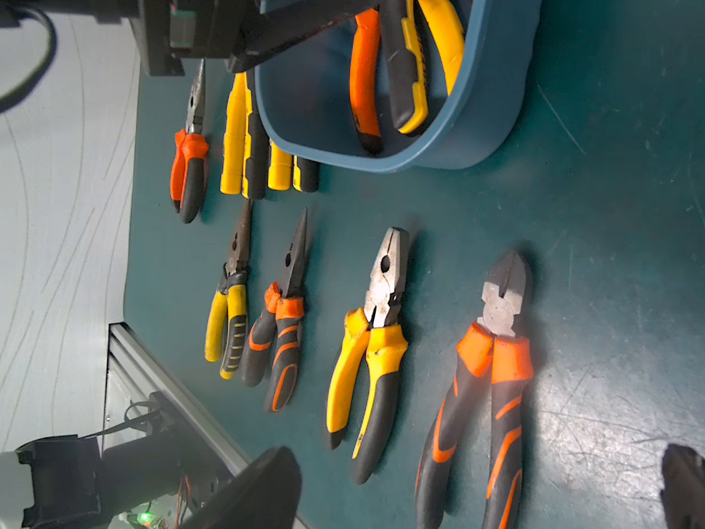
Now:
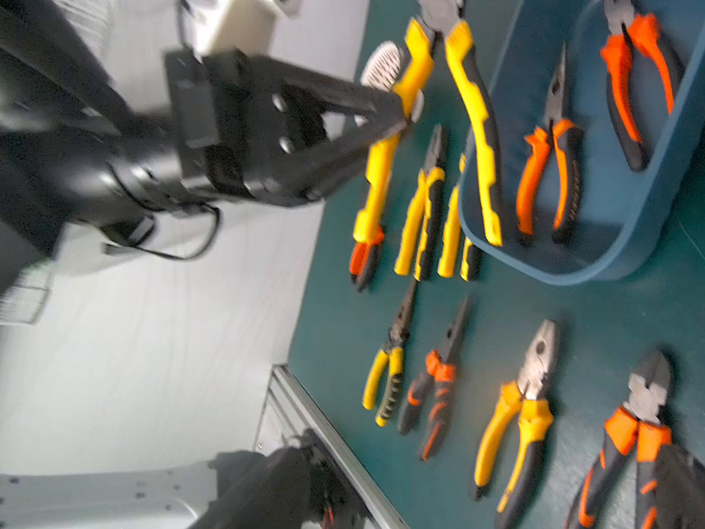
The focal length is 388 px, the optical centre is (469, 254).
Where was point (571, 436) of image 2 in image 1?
[429, 362]
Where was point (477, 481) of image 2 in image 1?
[330, 427]
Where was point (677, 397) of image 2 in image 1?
[536, 302]
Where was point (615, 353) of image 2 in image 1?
[470, 259]
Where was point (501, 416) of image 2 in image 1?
[349, 351]
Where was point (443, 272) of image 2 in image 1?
[275, 185]
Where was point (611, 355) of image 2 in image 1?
[467, 262]
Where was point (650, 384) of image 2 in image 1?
[504, 292]
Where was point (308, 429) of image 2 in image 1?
[156, 393]
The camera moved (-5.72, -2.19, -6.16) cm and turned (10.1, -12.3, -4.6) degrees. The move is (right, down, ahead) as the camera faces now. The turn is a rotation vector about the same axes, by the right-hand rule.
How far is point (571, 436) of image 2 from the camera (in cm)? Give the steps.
Same point in image 1: (429, 362)
Lens distortion: small, but non-square pixels can throw off triangulation
Depth by eye ≈ 28.8 cm
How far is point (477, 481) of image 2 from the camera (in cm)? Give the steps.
Same point in image 1: (330, 427)
Lens distortion: small, but non-square pixels can throw off triangulation
Depth by eye ≈ 32.5 cm
